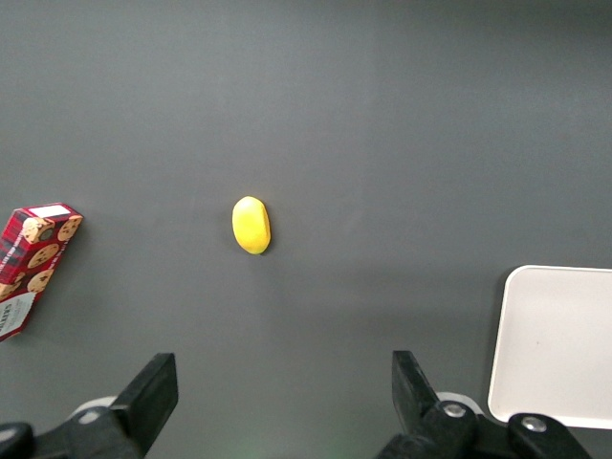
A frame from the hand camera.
Measure the surface at (199, 260) to the yellow lemon-like fruit seen at (252, 226), straight line. Answer in inches. Just the number. 4.6
Does the yellow lemon-like fruit seen at (252, 226) sit beyond the 11 inches mark from the camera? Reply YES or NO. YES.
Which of the surface at (280, 370) and the surface at (344, 80) is the camera farther from? surface at (280, 370)
What is the distance between the camera and the surface at (269, 404)? Answer in inches. Just the number. 24.6
Kindly provide the distance between the surface at (269, 404) and the surface at (294, 96). Answer in inches. Just the number. 19.7
